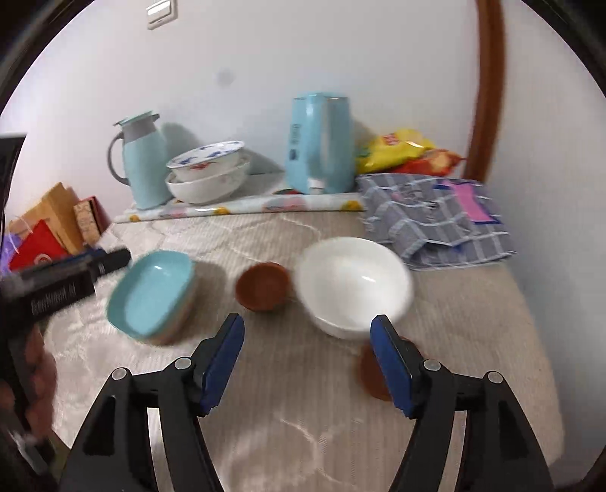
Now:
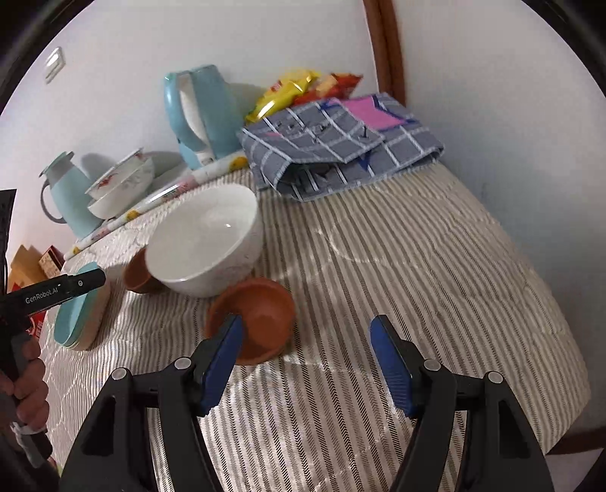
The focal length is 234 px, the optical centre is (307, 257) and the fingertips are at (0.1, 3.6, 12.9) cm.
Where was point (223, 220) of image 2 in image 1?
[364, 272]
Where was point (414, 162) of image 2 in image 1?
[493, 259]
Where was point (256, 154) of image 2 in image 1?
[388, 216]
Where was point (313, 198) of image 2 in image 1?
[423, 269]
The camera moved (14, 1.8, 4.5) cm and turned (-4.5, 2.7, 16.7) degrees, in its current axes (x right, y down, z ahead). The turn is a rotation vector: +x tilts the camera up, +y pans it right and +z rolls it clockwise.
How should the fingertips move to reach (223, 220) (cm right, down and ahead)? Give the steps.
Match in image 1: (364, 272)
Lens distortion: small
With the camera's turn undone = (364, 272) rotated by (4.5, -2.7, -16.7) degrees = (352, 239)
Shift in x = 352 − 223 = 129 px
Pixels from centre = 352 − 307 = 45 px
Depth = (focal length × move right − pixels from centre × move ahead) ÷ shift = (234 × 14 − 45 × 4.5) ÷ 129 = (3276 − 202.5) ÷ 129 = 3073.5 ÷ 129 = 23.8 cm
Right of the camera ≈ -9.1 cm
Down from the camera ≈ -4.0 cm
From the fingertips = (right, down, depth) − fingertips = (-9.1, -4.0, 23.8) − (0.1, 3.6, 12.9) = (-9.2, -7.6, 10.9) cm
Would closing now pinch that exact spot? no
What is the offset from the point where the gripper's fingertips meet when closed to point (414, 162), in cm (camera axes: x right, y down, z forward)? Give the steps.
Match in image 1: (493, 259)
Lens distortion: too large to triangulate
Depth by eye ≈ 27.9 cm
Right of the camera ≈ 14.7 cm
Down from the camera ≈ -13.2 cm
From the fingertips = (right, down, depth) − fingertips = (14.7, -13.2, 27.9) − (0.1, 3.6, 12.9) = (14.6, -16.8, 15.0) cm
Would closing now pinch that exact spot? no
